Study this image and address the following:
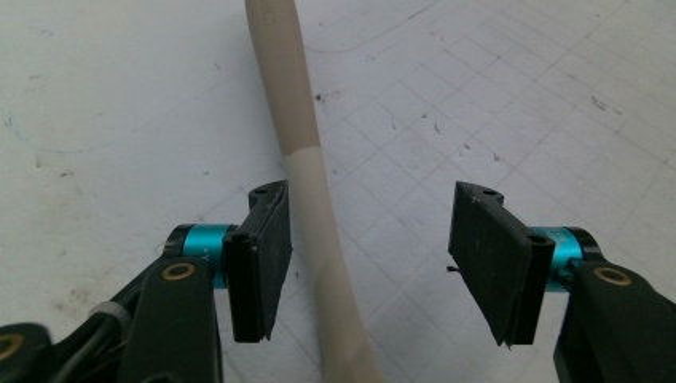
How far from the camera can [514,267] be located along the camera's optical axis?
0.233 ft

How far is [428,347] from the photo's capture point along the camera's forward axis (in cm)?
11.7

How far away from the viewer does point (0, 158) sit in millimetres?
144

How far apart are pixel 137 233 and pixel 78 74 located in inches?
3.92

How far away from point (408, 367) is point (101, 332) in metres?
0.09

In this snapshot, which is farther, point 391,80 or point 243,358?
point 391,80

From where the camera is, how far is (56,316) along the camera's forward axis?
11.5 cm

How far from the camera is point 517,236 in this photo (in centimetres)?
7.1

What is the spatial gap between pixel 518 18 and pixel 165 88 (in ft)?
0.69

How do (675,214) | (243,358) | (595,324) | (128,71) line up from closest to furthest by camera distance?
(595,324), (243,358), (675,214), (128,71)

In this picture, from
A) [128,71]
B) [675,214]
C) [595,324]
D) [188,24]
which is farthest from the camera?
[188,24]

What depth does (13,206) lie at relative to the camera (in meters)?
0.13

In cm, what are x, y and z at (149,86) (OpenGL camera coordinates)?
(-9.3, 5.1, -16.9)

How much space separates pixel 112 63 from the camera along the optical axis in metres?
0.18

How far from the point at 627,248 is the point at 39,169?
244 mm

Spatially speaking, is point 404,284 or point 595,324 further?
point 404,284

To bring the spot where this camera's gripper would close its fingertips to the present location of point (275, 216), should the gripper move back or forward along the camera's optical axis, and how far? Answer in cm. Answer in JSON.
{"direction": "back", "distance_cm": 3.0}

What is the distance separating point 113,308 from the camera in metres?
0.07

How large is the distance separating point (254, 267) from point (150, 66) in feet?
0.51

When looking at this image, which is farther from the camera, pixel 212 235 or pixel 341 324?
pixel 341 324

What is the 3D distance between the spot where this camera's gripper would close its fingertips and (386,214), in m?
0.03

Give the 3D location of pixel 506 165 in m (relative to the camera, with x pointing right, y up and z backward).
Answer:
(0.077, 0.012, -0.157)

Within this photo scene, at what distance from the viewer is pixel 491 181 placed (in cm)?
15.2

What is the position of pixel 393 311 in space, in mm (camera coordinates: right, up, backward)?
(19, -43, -122)

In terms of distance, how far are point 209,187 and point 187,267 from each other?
8.0 cm

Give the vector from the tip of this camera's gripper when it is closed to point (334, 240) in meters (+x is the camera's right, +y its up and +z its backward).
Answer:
(-0.011, -0.011, -0.018)

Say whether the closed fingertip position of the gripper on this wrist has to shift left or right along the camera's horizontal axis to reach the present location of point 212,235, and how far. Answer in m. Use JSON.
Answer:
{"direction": "left", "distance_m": 0.038}
